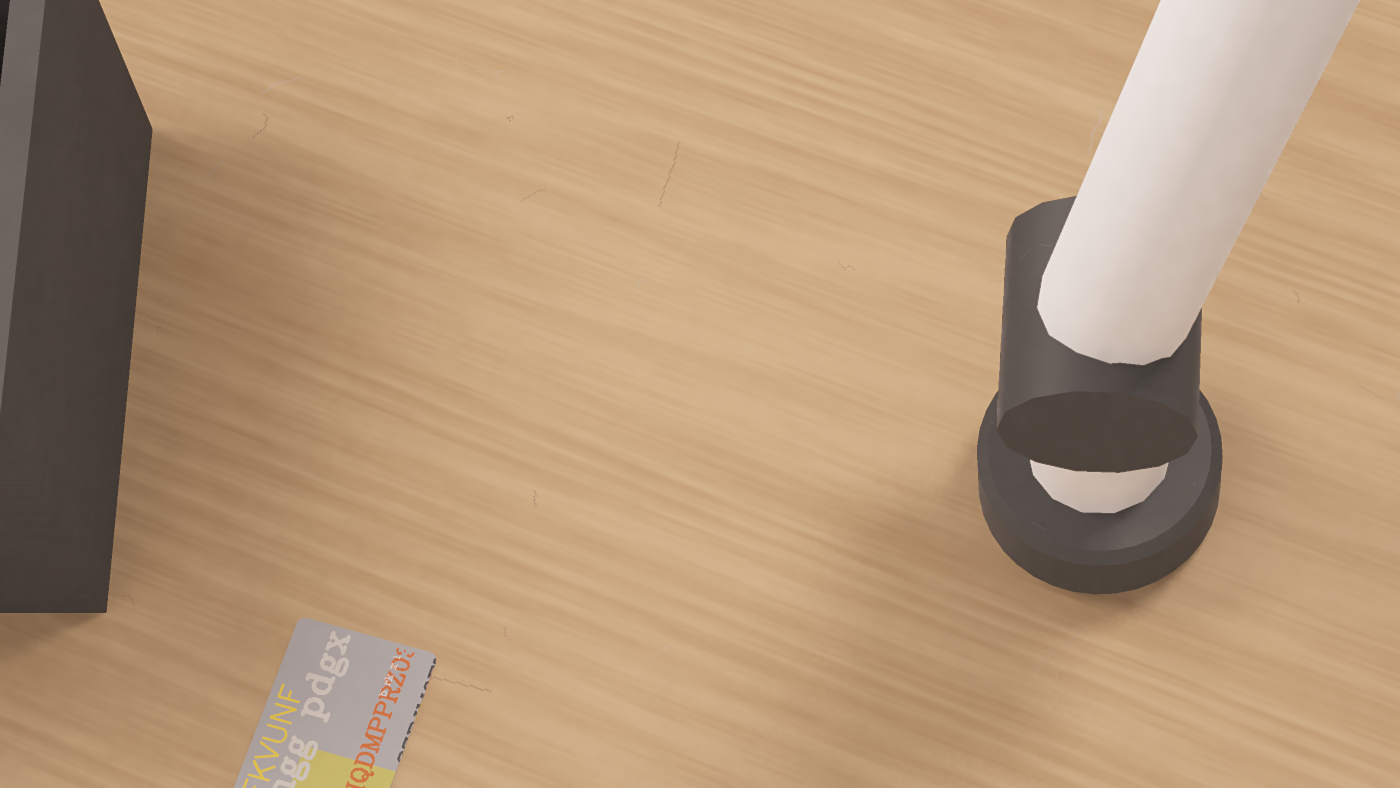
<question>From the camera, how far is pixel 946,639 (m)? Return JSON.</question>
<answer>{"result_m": 1.51}</answer>
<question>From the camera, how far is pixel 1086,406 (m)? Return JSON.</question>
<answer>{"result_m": 1.38}</answer>
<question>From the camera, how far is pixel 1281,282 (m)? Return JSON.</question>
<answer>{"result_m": 1.56}</answer>
